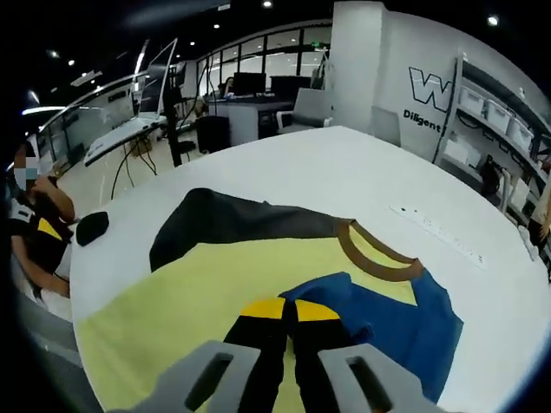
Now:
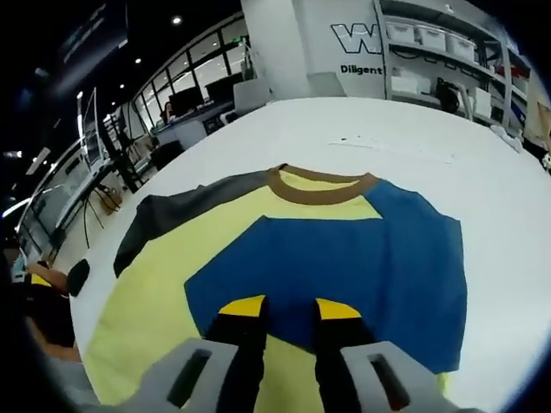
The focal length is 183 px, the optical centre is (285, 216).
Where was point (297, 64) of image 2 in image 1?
[366, 92]
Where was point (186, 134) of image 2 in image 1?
[238, 117]
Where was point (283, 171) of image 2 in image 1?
[352, 227]
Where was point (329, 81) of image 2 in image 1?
[390, 122]
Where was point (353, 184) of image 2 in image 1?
[406, 267]
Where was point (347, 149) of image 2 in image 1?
[402, 221]
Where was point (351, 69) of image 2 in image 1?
[413, 117]
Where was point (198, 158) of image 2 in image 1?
[259, 160]
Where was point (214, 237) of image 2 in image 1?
[280, 274]
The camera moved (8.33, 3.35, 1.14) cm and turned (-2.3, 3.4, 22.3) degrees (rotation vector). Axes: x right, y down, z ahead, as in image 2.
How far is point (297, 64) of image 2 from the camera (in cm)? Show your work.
Match in image 1: (366, 92)
Lens distortion: too large to triangulate
Depth by eye ~ 164.8 cm
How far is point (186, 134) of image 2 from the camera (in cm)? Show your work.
Match in image 1: (238, 117)
Lens distortion: too large to triangulate
Depth by eye ~ 179.0 cm
